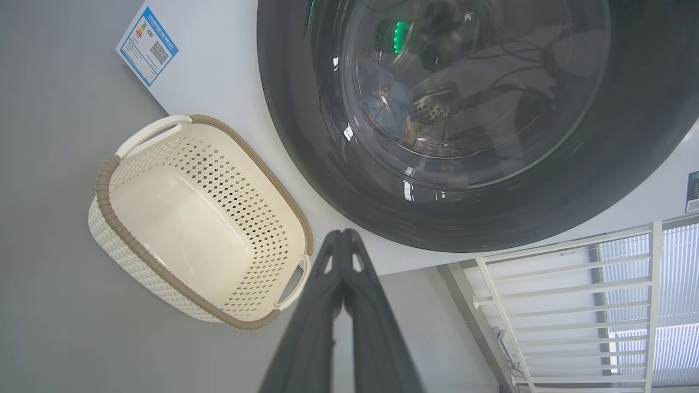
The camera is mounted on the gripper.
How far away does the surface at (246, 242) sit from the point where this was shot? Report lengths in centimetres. 50.1 centimetres
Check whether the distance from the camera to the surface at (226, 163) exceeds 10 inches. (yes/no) yes
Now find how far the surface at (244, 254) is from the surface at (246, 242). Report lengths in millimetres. 22 millimetres
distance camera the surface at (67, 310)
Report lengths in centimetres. 30.4 centimetres
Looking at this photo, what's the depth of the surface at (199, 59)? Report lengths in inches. 14.2 inches
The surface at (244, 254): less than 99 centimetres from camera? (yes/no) yes
